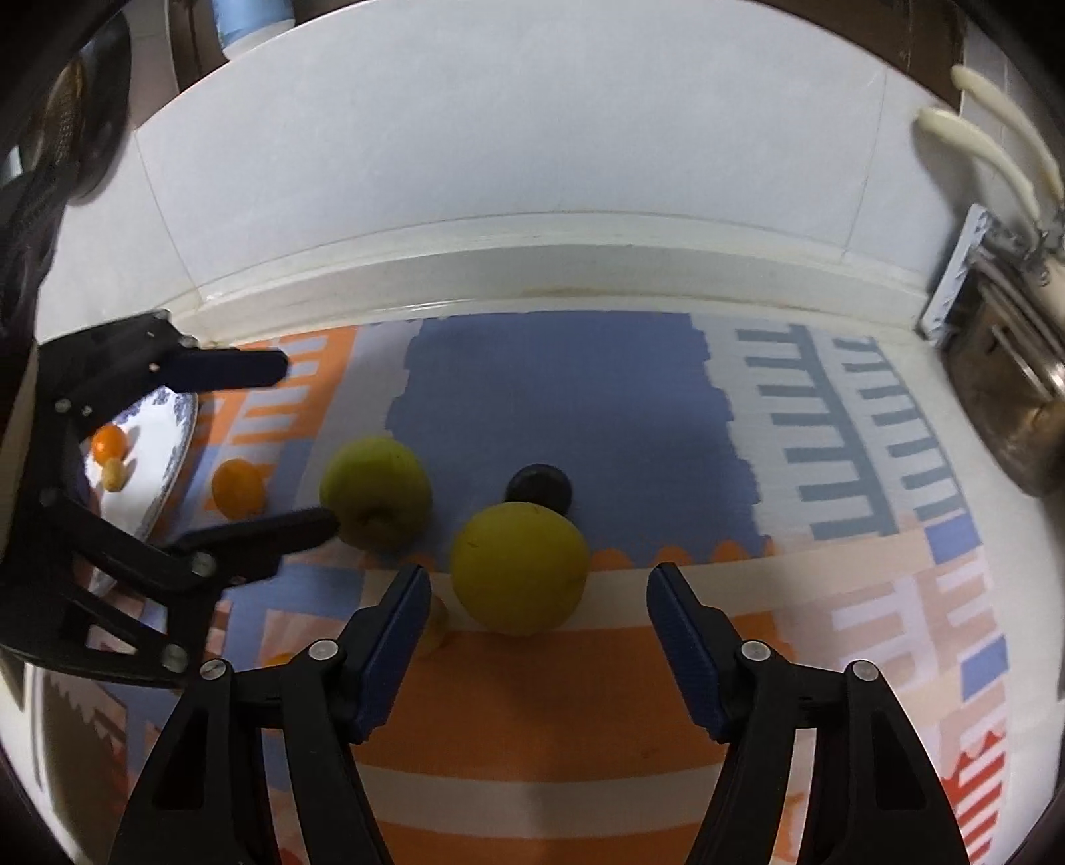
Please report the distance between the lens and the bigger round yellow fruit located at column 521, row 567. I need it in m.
~0.125 m

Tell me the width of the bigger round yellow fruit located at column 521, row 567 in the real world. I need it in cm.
~4.7 cm

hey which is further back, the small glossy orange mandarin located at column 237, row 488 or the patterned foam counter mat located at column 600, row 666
the small glossy orange mandarin

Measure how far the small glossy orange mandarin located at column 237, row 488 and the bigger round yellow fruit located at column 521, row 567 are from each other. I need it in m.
~0.159 m

